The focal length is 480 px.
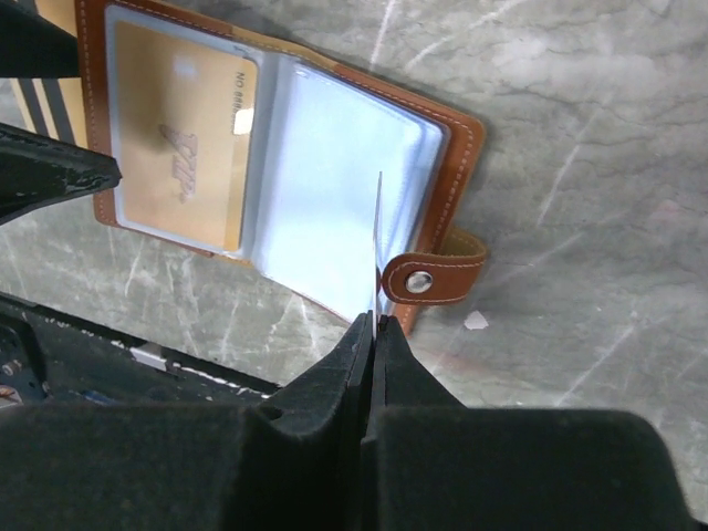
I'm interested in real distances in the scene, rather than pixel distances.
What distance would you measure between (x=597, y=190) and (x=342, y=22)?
0.343ft

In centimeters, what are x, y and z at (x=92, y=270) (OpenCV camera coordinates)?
(-15.9, 0.3, 30.6)

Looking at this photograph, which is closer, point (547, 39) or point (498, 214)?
point (547, 39)

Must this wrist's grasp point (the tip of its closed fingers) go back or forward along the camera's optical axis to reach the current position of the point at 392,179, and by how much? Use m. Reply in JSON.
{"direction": "forward", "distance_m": 0.021}

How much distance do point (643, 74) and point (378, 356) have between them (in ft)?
0.370

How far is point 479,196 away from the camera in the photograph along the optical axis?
17.1 cm

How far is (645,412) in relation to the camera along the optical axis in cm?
17.7

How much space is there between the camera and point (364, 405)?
8.3cm

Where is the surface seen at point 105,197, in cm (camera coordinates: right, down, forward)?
(-11.0, -3.0, 22.4)

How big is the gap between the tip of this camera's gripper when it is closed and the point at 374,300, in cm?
3.7

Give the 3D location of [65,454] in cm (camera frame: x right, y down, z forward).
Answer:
(-1.9, 1.2, 3.3)

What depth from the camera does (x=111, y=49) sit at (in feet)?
0.610

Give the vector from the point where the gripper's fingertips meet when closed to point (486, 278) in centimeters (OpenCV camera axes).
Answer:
(4.4, -1.3, 3.5)

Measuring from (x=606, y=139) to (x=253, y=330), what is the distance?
0.191 metres

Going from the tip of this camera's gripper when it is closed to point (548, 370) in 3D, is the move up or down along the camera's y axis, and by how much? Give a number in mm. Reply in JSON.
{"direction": "down", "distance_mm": 25}

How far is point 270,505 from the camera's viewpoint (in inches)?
1.60

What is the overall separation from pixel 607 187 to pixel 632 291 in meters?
0.039

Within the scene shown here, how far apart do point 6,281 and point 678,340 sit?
41.4 centimetres

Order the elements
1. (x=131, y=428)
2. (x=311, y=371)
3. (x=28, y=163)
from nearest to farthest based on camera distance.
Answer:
(x=131, y=428)
(x=311, y=371)
(x=28, y=163)

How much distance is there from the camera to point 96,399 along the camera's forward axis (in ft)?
1.210

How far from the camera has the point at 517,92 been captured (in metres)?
0.150

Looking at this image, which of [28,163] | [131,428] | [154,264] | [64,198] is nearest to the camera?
[131,428]

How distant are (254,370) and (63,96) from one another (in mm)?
169

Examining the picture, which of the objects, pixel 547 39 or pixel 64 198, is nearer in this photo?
pixel 547 39

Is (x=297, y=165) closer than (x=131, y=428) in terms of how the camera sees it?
No

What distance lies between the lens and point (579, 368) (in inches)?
7.19

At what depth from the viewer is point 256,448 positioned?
0.036 meters
